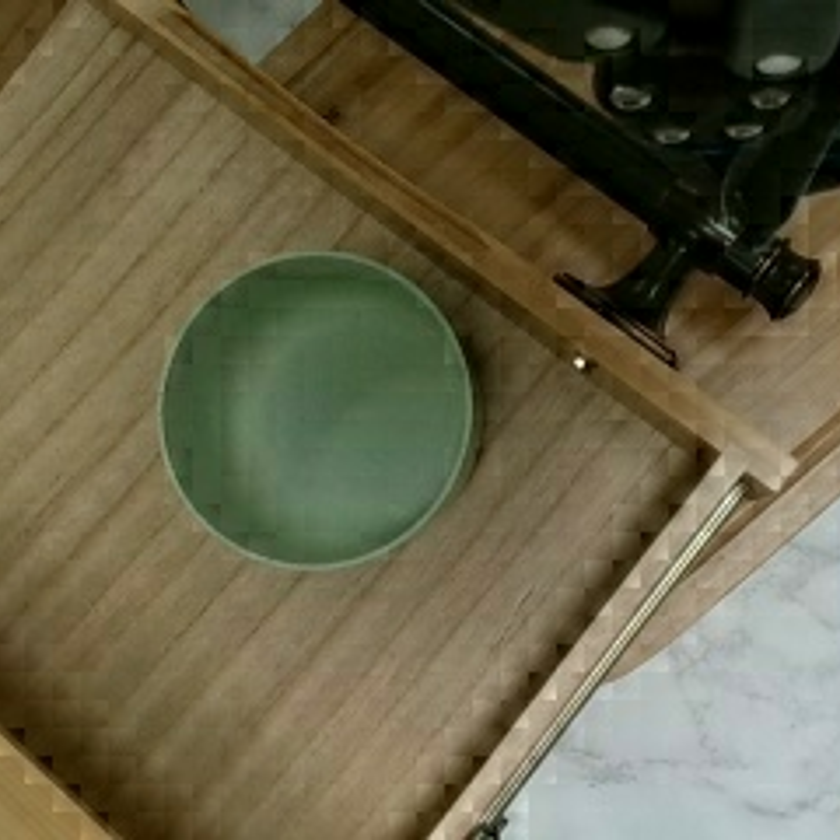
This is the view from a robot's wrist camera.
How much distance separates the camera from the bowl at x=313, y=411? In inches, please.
Maybe 16.5 in.
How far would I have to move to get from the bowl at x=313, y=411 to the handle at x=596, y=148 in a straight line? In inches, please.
That's roughly 5.9 in.
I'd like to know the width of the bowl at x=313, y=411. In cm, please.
11.5 cm
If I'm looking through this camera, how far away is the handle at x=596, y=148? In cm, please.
That's 36.7 cm.
